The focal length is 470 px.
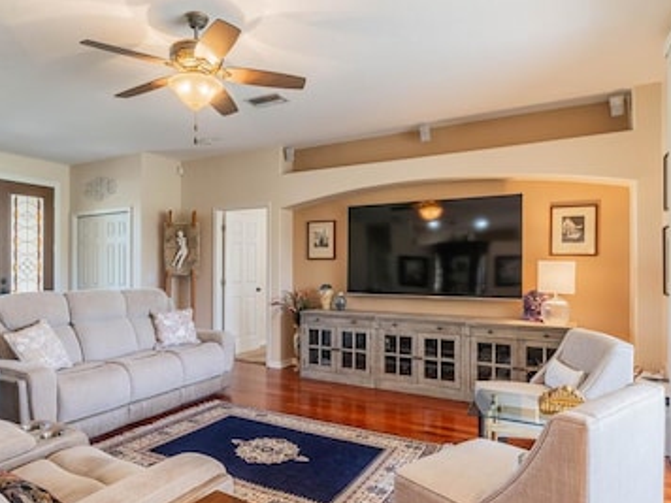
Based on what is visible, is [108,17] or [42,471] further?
[108,17]

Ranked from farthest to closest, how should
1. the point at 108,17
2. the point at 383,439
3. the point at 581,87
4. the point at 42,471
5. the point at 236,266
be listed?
the point at 236,266
the point at 581,87
the point at 383,439
the point at 108,17
the point at 42,471

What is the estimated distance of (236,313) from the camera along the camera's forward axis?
6.58 metres

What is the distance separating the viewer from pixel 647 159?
3.97 m

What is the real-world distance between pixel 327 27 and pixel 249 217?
422 centimetres

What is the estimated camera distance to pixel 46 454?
6.05ft

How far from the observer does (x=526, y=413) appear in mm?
2724

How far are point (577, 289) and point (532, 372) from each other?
2.97 ft

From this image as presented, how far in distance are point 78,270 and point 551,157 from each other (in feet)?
19.3

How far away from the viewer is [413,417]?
392 centimetres

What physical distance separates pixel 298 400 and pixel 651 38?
3.69 metres

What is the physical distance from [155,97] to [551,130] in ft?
11.4

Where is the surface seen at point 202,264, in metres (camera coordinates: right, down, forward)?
(-1.79, 0.19, 6.08)

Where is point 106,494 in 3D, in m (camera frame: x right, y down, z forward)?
(-0.60, 0.63, 1.15)

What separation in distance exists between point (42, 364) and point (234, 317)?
3.58m

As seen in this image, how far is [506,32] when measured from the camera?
3009 mm

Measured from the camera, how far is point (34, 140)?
197 inches

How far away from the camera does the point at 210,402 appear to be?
4101 mm

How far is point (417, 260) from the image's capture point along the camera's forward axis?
5.05 metres

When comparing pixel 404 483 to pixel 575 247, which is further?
pixel 575 247

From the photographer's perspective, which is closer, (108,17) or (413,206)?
(108,17)

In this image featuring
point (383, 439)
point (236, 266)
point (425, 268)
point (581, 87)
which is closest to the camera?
point (383, 439)

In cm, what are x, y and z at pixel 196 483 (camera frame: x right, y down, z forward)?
(-40, 66, 129)
